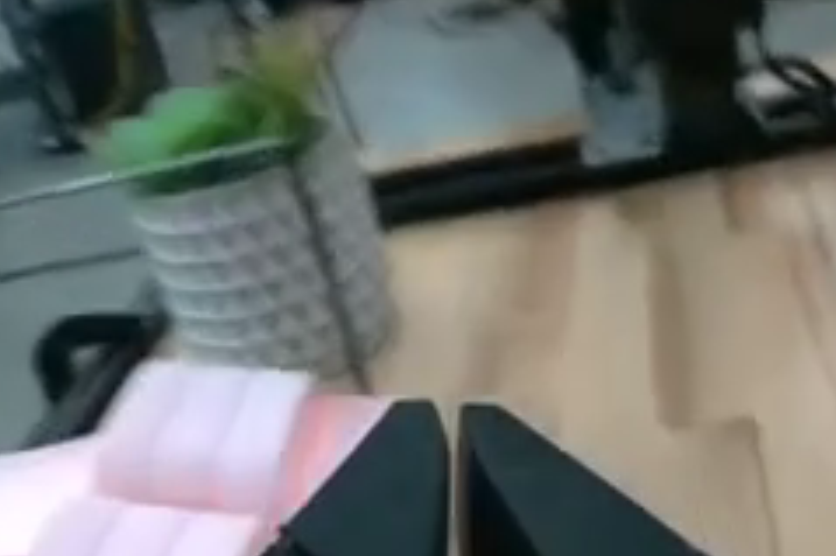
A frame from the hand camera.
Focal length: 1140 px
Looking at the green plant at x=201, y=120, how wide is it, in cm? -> About 6.0cm
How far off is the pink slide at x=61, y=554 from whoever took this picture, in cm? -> About 36.8cm
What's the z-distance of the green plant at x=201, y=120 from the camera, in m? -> About 0.608m
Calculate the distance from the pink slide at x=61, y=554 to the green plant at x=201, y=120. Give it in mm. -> About 293mm
